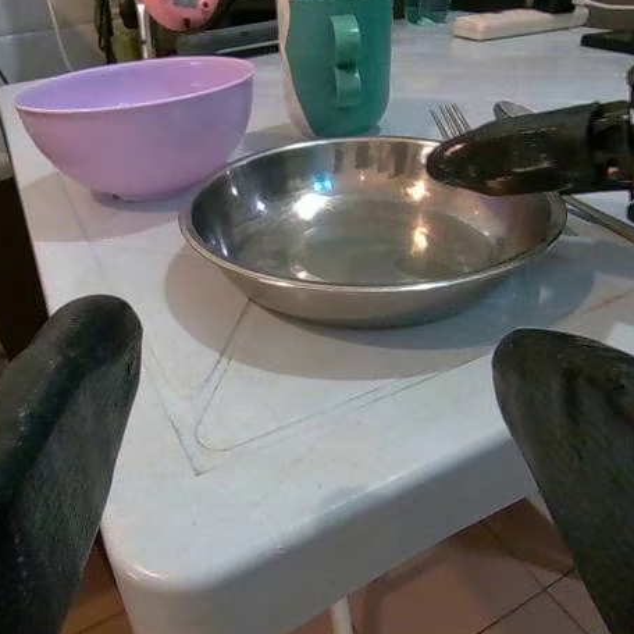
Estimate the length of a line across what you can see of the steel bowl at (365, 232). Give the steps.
Real size: about 14.3 cm
Opposite edges: (182, 232), (561, 232)
Size in the image = 561 - 182 = 379 px
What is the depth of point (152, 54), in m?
0.756
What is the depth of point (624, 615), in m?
0.070
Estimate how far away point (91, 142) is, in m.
0.290
